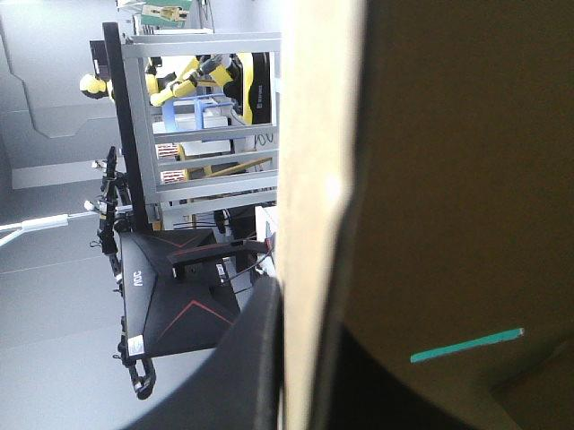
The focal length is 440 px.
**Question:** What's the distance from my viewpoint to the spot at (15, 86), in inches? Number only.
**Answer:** 221.9

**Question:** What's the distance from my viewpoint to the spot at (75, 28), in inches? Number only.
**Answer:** 215.6

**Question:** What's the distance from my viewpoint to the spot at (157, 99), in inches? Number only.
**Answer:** 138.3

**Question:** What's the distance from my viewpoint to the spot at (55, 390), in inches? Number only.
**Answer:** 132.3

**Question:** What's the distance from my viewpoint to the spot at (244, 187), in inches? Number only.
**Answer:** 83.0

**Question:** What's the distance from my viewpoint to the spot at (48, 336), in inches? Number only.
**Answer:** 148.9

